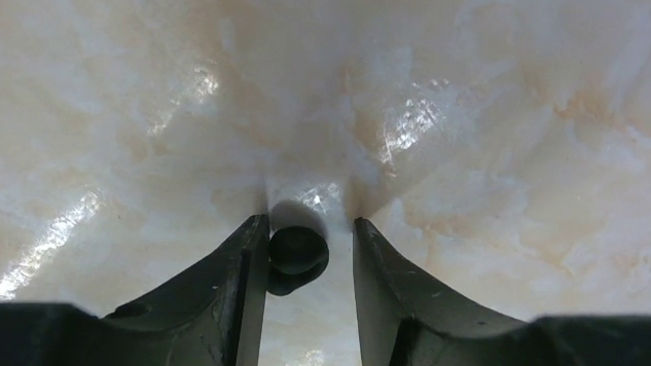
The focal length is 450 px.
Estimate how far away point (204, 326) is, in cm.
6.6
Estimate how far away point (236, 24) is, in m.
0.12
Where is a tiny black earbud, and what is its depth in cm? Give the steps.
Location: (297, 254)
Opposite edges: (297, 288), (300, 226)
Apparent size = √((300 − 297)² + (288 − 226)²) = 62 px
Actual size ≈ 2.2 cm
Distance = focal length × actual size / apparent size = 450 × 2.2 / 62 = 16.0 cm
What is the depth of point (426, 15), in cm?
11.8
